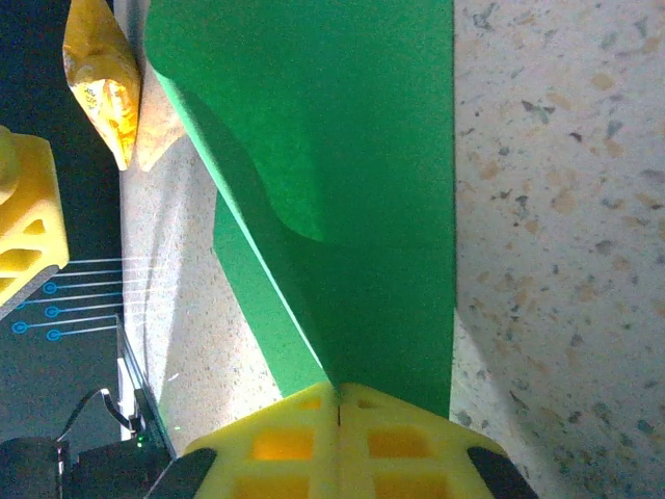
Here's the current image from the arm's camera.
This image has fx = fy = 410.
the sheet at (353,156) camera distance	93 mm
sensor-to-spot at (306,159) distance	96 mm
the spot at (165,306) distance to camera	344 mm
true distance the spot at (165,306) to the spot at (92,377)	417 mm
